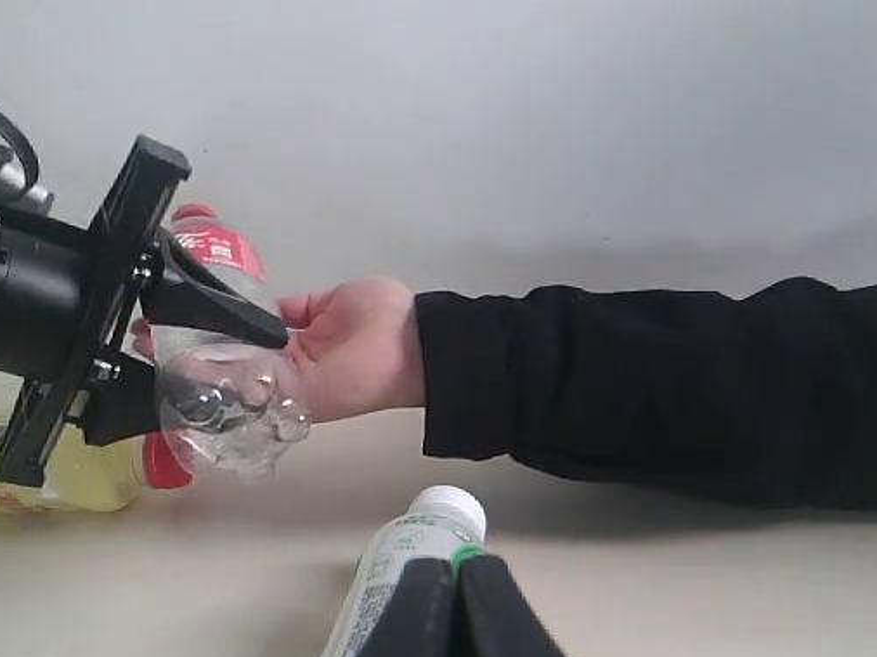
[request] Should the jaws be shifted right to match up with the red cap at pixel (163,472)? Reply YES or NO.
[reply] NO
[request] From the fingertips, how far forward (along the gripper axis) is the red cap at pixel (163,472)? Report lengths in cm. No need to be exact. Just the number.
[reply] 35
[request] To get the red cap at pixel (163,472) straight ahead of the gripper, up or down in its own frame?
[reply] down
